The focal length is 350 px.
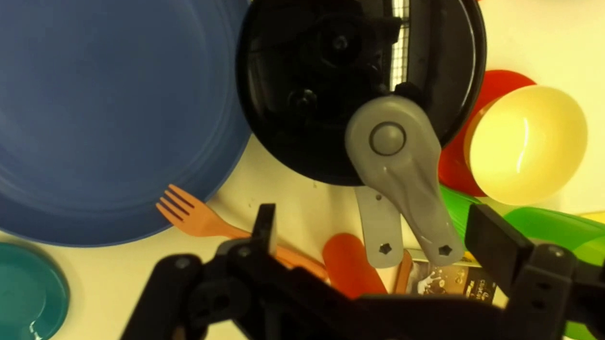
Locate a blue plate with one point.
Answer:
(102, 117)

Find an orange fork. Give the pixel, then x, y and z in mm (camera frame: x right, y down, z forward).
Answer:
[198, 218], at (-70, 33, 238)

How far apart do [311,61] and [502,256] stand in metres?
0.11

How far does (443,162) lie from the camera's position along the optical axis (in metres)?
0.26

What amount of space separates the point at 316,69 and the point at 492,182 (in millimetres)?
153

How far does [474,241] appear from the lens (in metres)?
0.15

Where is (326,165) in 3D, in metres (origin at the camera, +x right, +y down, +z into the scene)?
(0.012, -0.002, 0.184)

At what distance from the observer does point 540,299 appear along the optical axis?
0.09 metres

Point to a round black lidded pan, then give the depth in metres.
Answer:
(300, 93), 0.168 metres

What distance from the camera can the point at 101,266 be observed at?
28.4 centimetres

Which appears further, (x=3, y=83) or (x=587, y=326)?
(x=3, y=83)

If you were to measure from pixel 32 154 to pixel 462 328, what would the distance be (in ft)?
0.95

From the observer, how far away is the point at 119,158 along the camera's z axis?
0.26m

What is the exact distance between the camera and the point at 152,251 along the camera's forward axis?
0.28 m

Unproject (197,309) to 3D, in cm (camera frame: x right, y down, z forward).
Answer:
(-3.3, 4.4, 11.2)

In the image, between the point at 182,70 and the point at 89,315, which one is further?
the point at 89,315

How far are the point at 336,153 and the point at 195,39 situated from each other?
0.13 meters

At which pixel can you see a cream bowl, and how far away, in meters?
[532, 146], 0.250 meters

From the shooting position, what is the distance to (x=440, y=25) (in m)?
0.16

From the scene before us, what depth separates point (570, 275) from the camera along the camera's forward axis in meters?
0.10

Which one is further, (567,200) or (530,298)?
(567,200)
